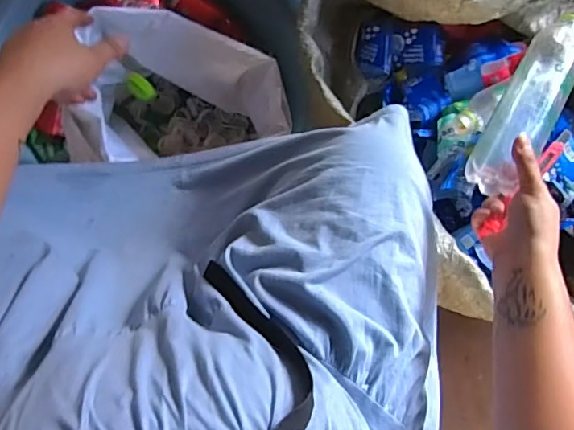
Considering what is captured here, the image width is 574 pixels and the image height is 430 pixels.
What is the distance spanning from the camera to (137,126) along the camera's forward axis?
0.84 meters

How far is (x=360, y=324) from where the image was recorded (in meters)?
0.42

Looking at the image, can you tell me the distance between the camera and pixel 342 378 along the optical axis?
415 millimetres

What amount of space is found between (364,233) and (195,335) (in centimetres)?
16.3

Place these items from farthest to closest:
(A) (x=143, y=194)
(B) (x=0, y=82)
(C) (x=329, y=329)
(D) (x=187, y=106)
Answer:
(D) (x=187, y=106)
(A) (x=143, y=194)
(C) (x=329, y=329)
(B) (x=0, y=82)

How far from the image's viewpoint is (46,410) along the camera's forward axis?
0.35m

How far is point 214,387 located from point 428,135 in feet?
1.53

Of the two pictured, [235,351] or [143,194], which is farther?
[143,194]

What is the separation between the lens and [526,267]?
417 millimetres

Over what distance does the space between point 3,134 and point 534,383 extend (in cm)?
42.1

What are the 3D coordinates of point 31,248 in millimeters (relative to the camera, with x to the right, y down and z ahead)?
(-239, 32, 493)

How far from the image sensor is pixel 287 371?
1.244 feet

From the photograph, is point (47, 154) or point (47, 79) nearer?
point (47, 79)

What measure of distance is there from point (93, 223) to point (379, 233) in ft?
1.12

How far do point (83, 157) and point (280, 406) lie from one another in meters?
0.48

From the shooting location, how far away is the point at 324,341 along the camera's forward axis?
1.372 feet

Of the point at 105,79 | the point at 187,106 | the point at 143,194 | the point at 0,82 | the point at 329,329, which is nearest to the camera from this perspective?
the point at 0,82

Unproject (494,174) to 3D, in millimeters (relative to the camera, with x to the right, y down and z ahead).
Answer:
(195, -38, 475)

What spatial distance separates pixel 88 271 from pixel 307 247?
0.776 ft

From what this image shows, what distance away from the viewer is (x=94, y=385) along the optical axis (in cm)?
35.5

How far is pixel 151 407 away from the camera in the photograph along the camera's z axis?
338 mm

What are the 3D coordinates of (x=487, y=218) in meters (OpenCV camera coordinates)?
(0.191, 0.003, 0.483)
